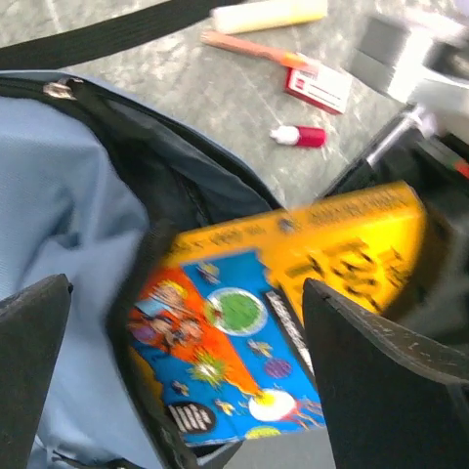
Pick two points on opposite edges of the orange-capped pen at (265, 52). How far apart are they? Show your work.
Physical span ~ 11.7 cm
Edges: (201, 35), (315, 66)
Apparent span = sqrt((315 - 201)**2 + (66 - 35)**2) = 118 px
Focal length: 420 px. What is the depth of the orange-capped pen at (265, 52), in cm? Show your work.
Distance from the camera = focal length * physical span / apparent span = 420 * 11.7 / 118 = 41.6 cm
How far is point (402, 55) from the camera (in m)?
0.14
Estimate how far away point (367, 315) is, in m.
0.11
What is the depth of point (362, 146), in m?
0.47
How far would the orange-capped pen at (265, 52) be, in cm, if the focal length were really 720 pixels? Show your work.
Distance from the camera = focal length * physical span / apparent span = 720 * 11.7 / 118 = 71.4 cm
